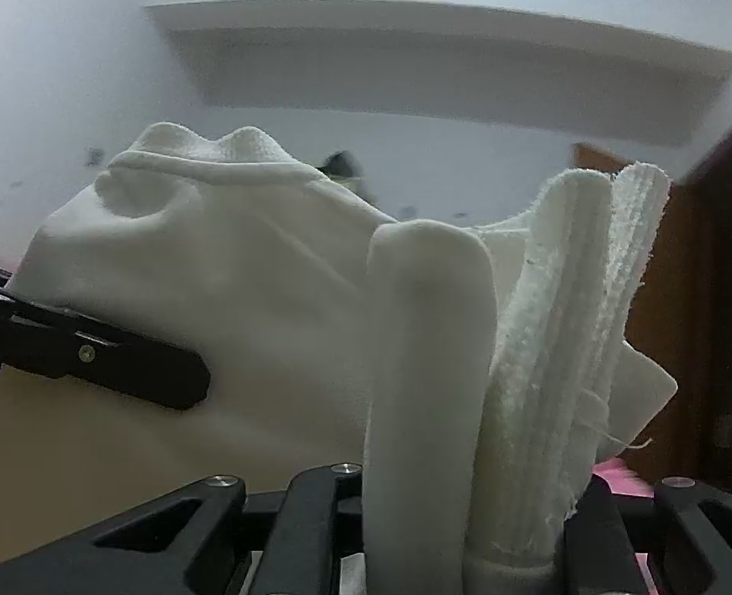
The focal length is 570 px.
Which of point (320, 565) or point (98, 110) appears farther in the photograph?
point (98, 110)

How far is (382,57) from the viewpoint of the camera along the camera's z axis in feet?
9.914

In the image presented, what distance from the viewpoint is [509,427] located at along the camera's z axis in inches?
2.81

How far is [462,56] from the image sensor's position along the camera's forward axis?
9.606ft

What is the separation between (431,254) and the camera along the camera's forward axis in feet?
0.226

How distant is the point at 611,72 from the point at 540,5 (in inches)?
29.20

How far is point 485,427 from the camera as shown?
0.073 meters

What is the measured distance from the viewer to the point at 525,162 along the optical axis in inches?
109.69

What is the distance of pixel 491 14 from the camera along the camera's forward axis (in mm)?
2276

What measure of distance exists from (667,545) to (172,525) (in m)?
0.075

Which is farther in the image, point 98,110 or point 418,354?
point 98,110

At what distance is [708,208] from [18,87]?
2962 millimetres

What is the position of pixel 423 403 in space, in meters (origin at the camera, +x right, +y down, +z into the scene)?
(0.007, 0.013, 0.071)

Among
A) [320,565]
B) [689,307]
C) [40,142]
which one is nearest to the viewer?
[320,565]

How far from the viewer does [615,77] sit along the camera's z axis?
2.719 metres

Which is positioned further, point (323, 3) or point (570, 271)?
point (323, 3)

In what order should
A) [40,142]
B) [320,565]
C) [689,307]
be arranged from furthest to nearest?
1. [689,307]
2. [40,142]
3. [320,565]

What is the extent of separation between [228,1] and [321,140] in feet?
3.012

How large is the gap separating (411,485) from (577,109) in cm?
307.5

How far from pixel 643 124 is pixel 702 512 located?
10.182 ft

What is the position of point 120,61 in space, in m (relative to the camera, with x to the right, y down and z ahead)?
(-1.160, -1.067, 2.339)

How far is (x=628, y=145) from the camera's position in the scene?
268.6 cm

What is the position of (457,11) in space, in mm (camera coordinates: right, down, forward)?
(369, -1263, 2314)
